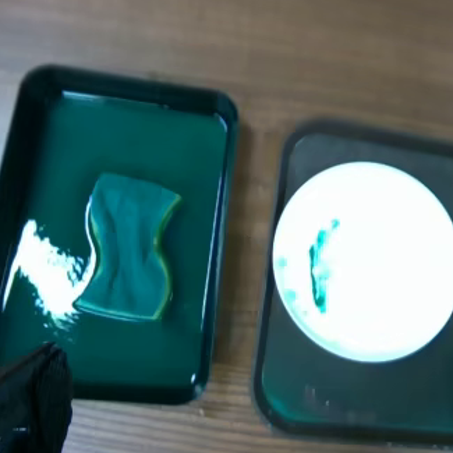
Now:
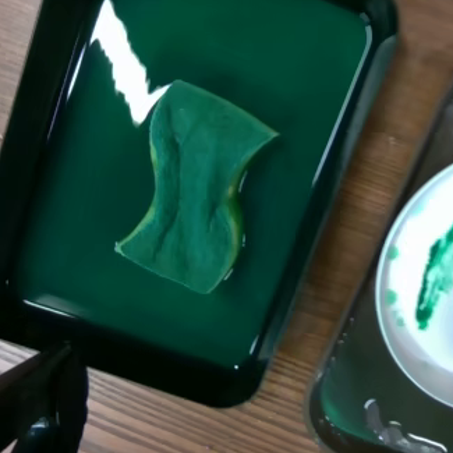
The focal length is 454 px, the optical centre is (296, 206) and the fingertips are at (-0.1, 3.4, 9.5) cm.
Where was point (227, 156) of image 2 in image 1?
[148, 215]
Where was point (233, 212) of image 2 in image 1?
[160, 255]
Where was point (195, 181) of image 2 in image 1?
[128, 236]
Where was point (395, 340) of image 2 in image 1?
[307, 326]
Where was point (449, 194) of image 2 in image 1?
[306, 209]
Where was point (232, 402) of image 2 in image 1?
[190, 397]
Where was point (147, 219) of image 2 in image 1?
[97, 273]
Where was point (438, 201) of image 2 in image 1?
[300, 215]
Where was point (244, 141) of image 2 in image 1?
[158, 203]
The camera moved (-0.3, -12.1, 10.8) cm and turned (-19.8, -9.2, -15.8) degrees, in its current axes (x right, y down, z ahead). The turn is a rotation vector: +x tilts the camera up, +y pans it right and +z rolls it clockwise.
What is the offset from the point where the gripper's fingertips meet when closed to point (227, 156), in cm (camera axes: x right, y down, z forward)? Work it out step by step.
Same point in image 1: (148, 215)
Lens distortion: small
With the camera's turn undone = (148, 215) rotated by (19.8, 9.2, 15.8) degrees = (243, 24)
Shift in y = 24 − 156 = -132 px
Pixels from centre = 24 − 206 = -182 px
Depth = (focal length × move down − pixels from centre × move ahead) ÷ shift = (454 × (-12.1) − (-182) × 10.8) ÷ (-132) = (-5493.4 − (-1965.6)) ÷ (-132) = -3527.8 ÷ (-132) = 26.7 cm
Right of the camera = (x − centre x) × depth ÷ focal length = (227 − 296) × 26.7 ÷ 454 = -4.1 cm
Down from the camera = (y − centre y) × depth ÷ focal length = (156 − 206) × 26.7 ÷ 454 = -2.9 cm
Offset = (right, down, depth) − fingertips = (-4.1, -2.9, 26.7) − (-0.1, 3.4, 9.5) = (-4.0, -6.3, 17.2) cm
Between the fingers? no
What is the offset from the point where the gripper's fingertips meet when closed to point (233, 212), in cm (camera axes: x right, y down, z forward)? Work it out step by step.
Same point in image 1: (160, 255)
Lens distortion: small
With the camera's turn undone = (160, 255) rotated by (19.8, 9.2, 15.8) degrees = (247, 69)
Shift in y = 69 − 212 = -143 px
Pixels from centre = 69 − 206 = -137 px
Depth = (focal length × move down − pixels from centre × move ahead) ÷ shift = (454 × (-12.1) − (-137) × 10.8) ÷ (-143) = (-5493.4 − (-1479.6)) ÷ (-143) = -4013.8 ÷ (-143) = 28.1 cm
Right of the camera = (x − centre x) × depth ÷ focal length = (233 − 296) × 28.1 ÷ 454 = -3.9 cm
Down from the camera = (y − centre y) × depth ÷ focal length = (212 − 206) × 28.1 ÷ 454 = 0.4 cm
Offset = (right, down, depth) − fingertips = (-3.9, 0.4, 28.1) − (-0.1, 3.4, 9.5) = (-3.8, -3.0, 18.6) cm
Between the fingers? no
